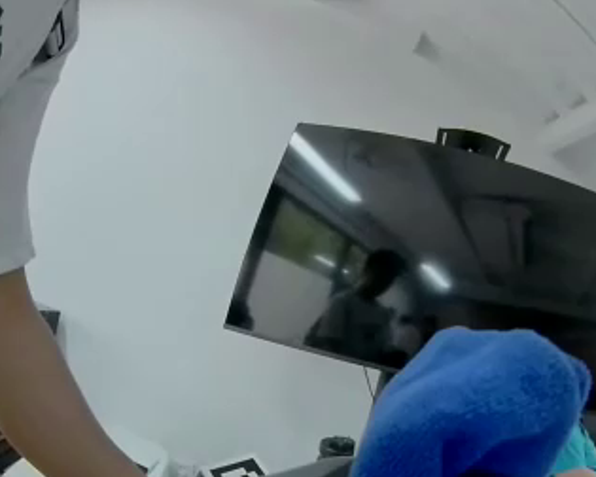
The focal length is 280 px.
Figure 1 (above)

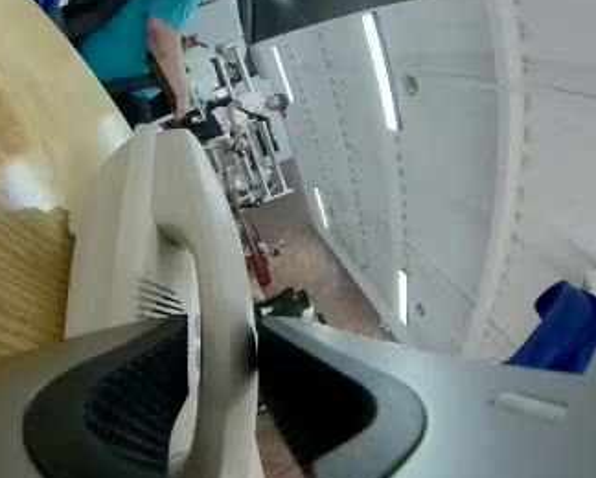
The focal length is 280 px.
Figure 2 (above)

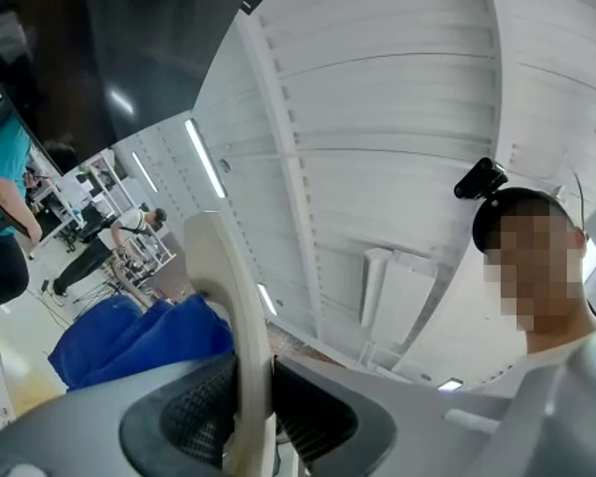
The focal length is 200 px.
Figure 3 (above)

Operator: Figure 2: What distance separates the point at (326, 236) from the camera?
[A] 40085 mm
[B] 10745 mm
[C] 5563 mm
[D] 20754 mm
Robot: [C]
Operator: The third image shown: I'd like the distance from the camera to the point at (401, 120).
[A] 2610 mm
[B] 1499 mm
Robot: [B]
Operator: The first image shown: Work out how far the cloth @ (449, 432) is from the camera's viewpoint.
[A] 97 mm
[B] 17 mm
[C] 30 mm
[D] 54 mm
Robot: [D]
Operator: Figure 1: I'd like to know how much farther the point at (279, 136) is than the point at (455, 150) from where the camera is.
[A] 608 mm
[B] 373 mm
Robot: [A]
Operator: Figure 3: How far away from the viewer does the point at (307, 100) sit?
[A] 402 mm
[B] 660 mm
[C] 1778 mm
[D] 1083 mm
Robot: [C]
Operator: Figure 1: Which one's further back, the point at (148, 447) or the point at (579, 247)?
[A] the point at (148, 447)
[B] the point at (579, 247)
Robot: [A]
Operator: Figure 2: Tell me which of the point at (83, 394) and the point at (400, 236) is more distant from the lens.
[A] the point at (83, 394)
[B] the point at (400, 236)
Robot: [B]
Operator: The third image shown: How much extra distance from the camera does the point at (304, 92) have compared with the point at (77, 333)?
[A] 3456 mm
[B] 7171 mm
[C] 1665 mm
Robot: [C]
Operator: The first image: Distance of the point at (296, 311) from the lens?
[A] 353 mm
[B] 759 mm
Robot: [B]
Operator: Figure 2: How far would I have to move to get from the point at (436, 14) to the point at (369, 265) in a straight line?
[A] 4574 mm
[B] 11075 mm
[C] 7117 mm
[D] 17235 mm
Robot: [A]
